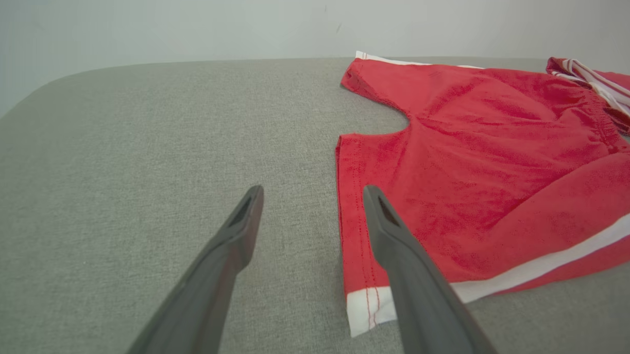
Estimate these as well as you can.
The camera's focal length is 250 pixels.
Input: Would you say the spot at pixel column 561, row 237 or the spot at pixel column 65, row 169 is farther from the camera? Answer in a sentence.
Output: The spot at pixel column 65, row 169 is further away.
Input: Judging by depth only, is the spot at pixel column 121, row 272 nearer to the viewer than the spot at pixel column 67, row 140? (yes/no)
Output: yes
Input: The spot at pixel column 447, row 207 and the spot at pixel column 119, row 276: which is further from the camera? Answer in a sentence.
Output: The spot at pixel column 447, row 207 is further.
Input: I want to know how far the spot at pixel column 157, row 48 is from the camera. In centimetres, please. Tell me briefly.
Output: 47.0 cm or so.
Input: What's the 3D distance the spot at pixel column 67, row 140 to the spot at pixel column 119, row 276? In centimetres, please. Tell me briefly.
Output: About 16.3 cm apart.
